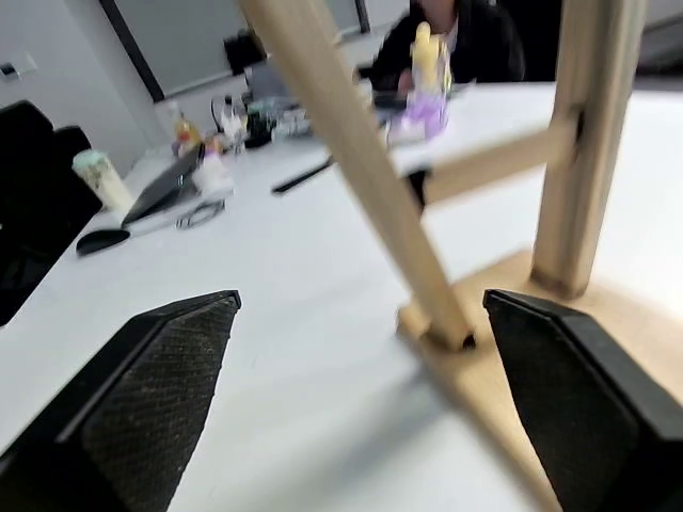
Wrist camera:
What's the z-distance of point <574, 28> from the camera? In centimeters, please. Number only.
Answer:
16.3
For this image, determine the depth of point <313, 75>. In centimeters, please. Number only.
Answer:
11.7
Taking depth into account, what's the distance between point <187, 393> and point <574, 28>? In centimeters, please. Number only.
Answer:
23.3
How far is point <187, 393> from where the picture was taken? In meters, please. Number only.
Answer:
0.070
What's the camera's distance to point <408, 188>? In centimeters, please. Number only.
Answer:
14.9
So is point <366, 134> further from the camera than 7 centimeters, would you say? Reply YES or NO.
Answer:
YES.
